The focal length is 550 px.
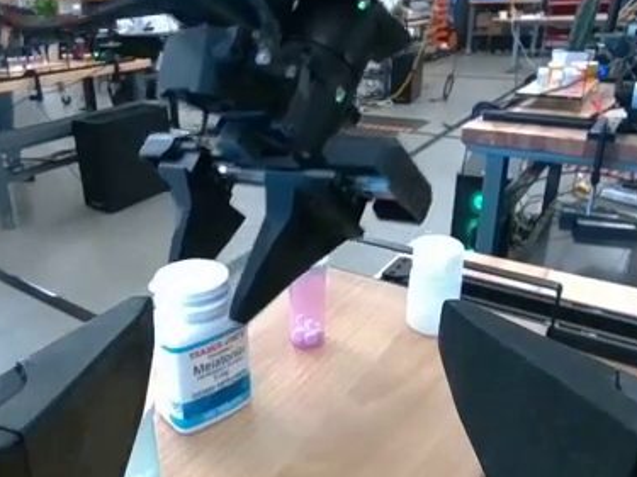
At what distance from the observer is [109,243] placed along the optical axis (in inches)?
114.44

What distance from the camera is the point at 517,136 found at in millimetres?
1629

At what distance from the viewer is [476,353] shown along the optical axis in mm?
96

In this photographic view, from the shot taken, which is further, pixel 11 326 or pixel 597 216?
pixel 597 216

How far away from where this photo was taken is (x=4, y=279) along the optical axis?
2519 mm

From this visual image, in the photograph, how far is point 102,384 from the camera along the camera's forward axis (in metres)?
0.075

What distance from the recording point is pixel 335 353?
35.5 centimetres

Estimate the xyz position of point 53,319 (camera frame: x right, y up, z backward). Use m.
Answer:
(-1.112, -0.343, -2.203)

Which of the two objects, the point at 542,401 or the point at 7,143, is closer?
the point at 542,401

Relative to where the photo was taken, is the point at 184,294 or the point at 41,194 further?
the point at 41,194

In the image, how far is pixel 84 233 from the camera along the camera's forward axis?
3020 mm

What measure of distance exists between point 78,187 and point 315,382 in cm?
378.9

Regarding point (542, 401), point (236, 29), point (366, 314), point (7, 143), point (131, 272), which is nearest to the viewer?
point (542, 401)

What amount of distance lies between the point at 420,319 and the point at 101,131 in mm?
3132

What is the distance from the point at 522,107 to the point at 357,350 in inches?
66.58

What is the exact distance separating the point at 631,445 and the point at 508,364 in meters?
0.023

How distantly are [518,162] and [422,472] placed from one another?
1717 millimetres

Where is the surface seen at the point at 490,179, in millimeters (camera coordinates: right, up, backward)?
(519, 183, -1745)

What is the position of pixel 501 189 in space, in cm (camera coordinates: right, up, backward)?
(55.6, 15.2, -175.2)

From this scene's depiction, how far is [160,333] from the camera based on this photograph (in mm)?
270

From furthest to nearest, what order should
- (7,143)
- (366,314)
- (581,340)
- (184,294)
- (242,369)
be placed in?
(7,143), (581,340), (366,314), (242,369), (184,294)

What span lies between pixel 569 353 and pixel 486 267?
0.691 m

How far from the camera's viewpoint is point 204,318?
0.270 m
